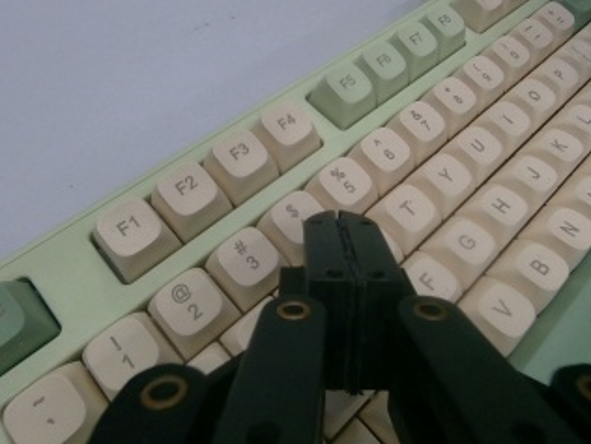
From the camera, how far is the spot at pixel (404, 118) in inches? A rough figure will do. Spell it out.
Answer: Five inches
Work out how far the spot at pixel (530, 130) is from the camera's viewpoint. (in inches) A rough figure will do. Spell it out.
Answer: Six inches
How much deeper does the spot at pixel (197, 79) sit in the image than the spot at pixel (34, 268) in inches? A rough figure will do. Spell it out.
Answer: Three inches
